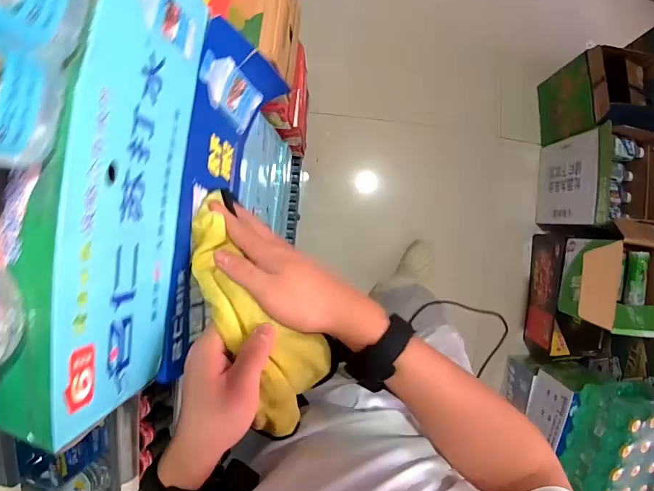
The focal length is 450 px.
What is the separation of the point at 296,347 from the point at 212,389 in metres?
0.083

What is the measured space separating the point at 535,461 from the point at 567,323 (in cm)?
100.4

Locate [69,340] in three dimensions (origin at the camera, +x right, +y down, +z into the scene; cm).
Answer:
(-14.6, 5.7, 22.2)

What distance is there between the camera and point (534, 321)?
4.299 ft

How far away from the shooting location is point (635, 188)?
1062 millimetres

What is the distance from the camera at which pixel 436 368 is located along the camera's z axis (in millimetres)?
360

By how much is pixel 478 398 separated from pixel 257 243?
240 mm

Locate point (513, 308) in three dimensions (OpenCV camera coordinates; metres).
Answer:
(0.642, 0.218, 1.421)

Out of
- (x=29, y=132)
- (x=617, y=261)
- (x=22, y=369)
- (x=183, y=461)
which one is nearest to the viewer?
(x=29, y=132)

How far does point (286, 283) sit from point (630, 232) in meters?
0.909

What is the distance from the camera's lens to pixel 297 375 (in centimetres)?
37.9

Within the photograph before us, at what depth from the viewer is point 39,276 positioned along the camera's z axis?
203 millimetres

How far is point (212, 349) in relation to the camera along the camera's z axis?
1.122 ft

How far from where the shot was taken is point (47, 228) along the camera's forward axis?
0.202 metres

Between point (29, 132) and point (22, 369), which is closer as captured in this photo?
point (29, 132)

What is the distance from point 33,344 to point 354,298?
0.852 feet

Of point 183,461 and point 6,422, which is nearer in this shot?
point 6,422

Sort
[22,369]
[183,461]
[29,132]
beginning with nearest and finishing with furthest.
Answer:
[29,132] < [22,369] < [183,461]

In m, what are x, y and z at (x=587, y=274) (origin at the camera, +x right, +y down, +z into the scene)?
(0.587, 0.073, 0.869)

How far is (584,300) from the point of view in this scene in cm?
87.6

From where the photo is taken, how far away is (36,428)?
20.7 cm

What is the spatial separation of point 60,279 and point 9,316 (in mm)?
41

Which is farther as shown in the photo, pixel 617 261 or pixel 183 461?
pixel 617 261
